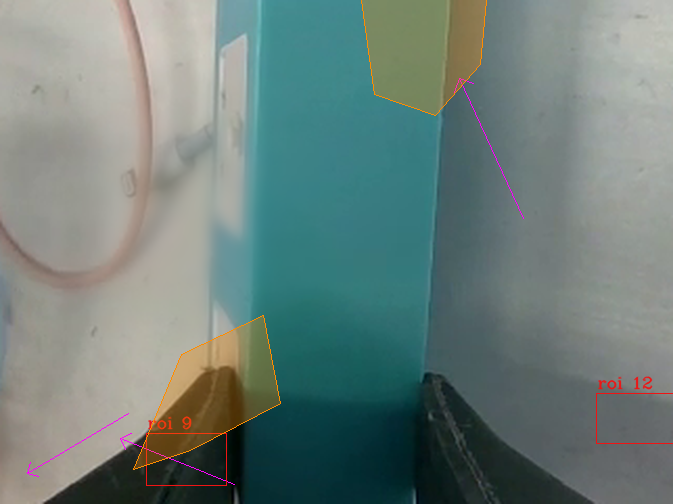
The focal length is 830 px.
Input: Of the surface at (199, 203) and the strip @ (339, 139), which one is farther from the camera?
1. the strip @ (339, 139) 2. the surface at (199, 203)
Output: 2.
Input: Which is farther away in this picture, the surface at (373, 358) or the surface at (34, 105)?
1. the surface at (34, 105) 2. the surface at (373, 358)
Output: 1.
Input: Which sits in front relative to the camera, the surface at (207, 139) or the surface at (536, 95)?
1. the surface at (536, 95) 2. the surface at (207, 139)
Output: 1.
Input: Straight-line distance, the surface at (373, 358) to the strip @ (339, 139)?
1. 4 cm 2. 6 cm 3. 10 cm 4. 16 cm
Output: 1.
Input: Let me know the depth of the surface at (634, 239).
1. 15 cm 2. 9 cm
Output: 1.
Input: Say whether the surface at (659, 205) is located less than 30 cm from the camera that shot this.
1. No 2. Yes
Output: 2.
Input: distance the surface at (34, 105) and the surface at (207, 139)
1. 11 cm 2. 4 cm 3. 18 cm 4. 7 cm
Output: 4.
